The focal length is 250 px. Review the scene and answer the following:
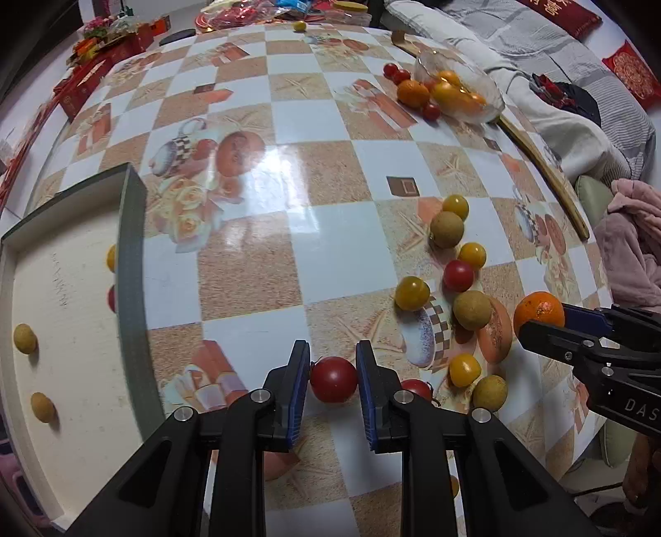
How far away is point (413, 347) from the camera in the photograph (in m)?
0.15

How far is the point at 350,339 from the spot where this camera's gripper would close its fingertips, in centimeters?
2.3

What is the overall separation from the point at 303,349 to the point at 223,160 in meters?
0.16

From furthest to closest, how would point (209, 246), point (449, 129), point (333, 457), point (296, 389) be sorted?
point (449, 129) → point (209, 246) → point (333, 457) → point (296, 389)

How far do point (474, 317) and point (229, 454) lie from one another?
0.15 m

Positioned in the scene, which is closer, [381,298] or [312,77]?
[381,298]

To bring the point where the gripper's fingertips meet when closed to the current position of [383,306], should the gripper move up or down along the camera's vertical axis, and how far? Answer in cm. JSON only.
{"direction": "up", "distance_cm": 1.9}

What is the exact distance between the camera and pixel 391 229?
0.578ft

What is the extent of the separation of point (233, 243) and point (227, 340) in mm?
62

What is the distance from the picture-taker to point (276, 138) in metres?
0.19

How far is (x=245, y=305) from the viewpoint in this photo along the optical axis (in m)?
0.15

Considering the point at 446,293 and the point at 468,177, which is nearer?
the point at 446,293

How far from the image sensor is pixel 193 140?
0.17m

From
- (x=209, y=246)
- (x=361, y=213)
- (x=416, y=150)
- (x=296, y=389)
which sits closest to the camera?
(x=296, y=389)

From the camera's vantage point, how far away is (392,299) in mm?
162

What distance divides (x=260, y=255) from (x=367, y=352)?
0.09 metres

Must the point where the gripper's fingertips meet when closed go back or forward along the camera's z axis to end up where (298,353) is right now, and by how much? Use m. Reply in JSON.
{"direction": "back", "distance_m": 0.022}

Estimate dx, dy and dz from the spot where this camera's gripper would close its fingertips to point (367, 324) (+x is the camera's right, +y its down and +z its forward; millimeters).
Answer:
(21, -9, 25)

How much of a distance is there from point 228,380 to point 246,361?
0.054ft

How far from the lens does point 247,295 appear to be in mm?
149

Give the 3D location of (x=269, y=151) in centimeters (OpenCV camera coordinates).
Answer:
(-5.1, -10.4, 18.0)

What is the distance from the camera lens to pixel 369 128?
204 millimetres

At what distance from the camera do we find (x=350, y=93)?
219mm

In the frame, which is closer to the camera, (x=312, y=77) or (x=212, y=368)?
(x=212, y=368)

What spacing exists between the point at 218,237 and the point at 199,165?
7.2cm

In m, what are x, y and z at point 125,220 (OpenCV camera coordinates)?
(-0.133, -0.040, 0.120)

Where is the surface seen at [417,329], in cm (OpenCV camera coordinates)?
(5.5, 3.1, 15.9)
